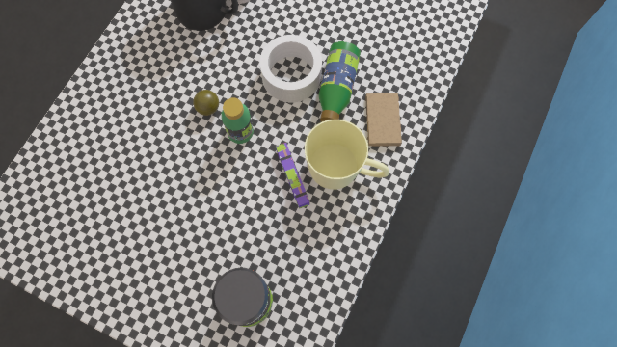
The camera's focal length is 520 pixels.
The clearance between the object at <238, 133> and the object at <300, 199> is 4.7 centimeters.
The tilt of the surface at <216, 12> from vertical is 2°.
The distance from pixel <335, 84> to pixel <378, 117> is 9.2 centimeters.
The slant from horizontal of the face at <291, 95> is 90°.
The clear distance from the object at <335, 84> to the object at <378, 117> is 2.6 centimeters.
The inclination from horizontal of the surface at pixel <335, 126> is 86°.
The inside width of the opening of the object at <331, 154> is 9.2 centimeters.
